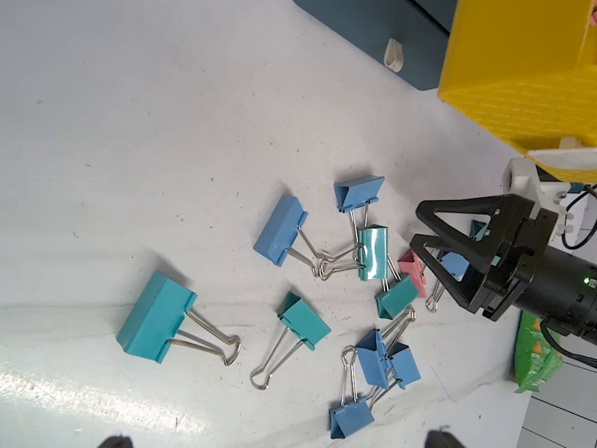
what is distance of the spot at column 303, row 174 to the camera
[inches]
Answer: 13.4 inches.
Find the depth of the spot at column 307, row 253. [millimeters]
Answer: 350 millimeters.
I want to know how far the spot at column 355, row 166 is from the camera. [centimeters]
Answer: 38.1 centimeters.
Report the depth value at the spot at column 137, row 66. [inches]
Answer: 9.5 inches.
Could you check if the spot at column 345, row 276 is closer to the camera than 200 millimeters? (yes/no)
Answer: No.
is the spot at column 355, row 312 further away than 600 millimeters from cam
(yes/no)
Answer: No.
